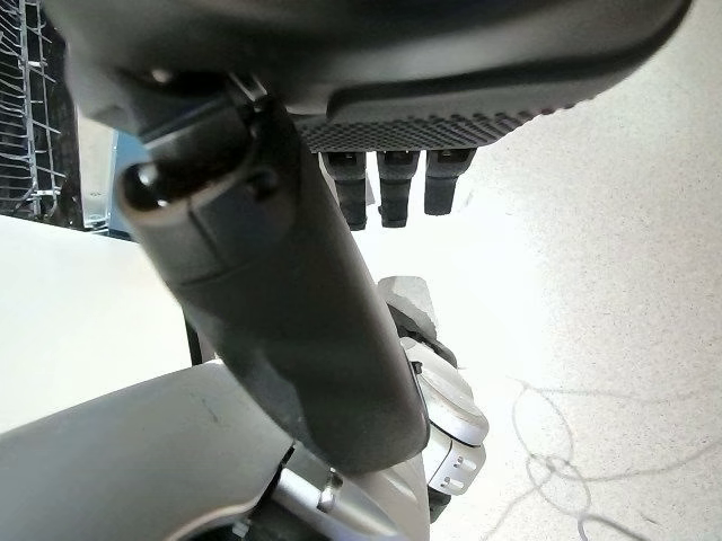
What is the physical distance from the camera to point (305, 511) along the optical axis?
0.082 meters

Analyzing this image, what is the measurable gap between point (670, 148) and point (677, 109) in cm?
7.7

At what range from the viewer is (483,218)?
67.0 centimetres

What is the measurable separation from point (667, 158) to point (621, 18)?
2.592ft

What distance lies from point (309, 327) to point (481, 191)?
0.688 metres

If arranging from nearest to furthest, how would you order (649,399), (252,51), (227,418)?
1. (252,51)
2. (227,418)
3. (649,399)

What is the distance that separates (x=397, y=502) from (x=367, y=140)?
115 millimetres

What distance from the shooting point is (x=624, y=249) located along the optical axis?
60.6cm

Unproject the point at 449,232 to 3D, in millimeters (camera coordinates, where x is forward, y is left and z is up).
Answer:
(683, -180, 98)

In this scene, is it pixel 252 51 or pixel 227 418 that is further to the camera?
pixel 227 418

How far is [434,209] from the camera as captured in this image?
6.04 inches

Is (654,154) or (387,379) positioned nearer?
(387,379)

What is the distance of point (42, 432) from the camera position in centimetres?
6.4

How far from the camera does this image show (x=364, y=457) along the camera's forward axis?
10.2 centimetres

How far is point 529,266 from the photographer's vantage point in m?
0.637

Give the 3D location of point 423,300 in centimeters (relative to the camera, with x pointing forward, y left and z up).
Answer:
(66.9, -12.5, -3.6)

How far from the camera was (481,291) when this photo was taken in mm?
652

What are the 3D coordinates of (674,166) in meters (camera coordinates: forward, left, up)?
(0.605, -0.559, 0.206)

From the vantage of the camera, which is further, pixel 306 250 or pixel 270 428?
pixel 270 428

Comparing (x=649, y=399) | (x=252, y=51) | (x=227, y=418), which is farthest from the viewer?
(x=649, y=399)

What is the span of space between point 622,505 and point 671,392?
0.675ft

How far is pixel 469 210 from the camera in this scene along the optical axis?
2.228 feet

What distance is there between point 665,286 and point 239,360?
75.2cm
